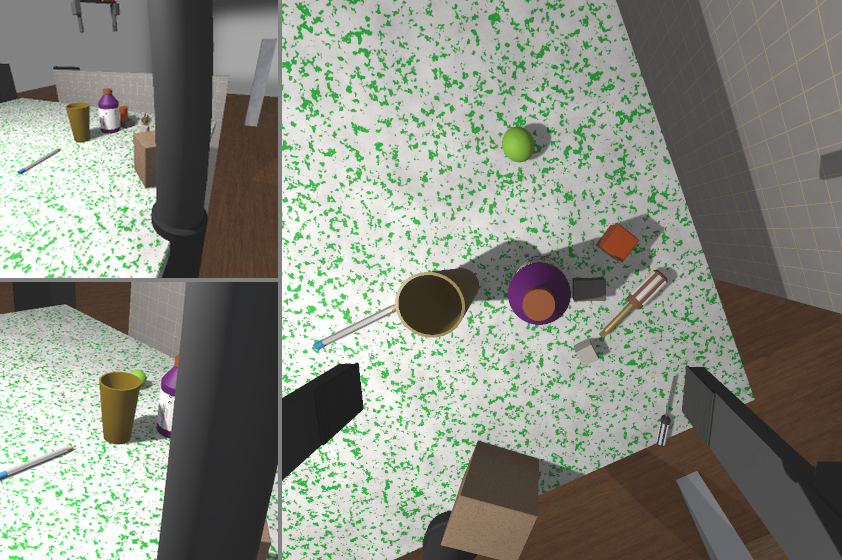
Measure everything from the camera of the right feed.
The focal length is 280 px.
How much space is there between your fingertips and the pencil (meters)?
0.396 metres
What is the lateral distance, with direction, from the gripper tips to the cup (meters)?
Left: 0.141 metres
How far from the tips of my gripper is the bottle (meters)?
0.164 metres
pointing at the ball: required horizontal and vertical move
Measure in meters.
Left: 0.034 metres, up: 0.152 metres
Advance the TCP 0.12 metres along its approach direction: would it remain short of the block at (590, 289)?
Yes
